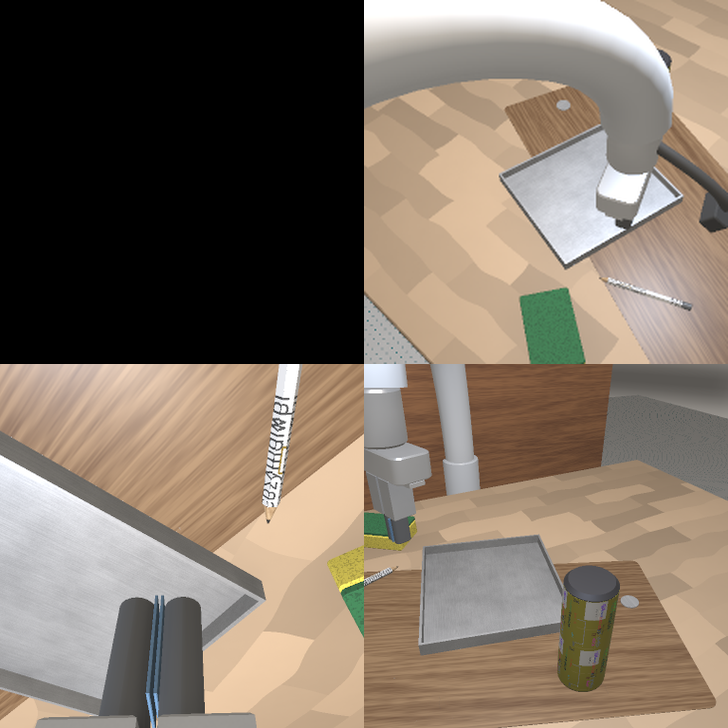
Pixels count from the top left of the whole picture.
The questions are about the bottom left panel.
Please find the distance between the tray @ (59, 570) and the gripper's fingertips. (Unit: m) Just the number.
0.117
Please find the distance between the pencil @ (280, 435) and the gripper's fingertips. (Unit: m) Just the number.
0.096
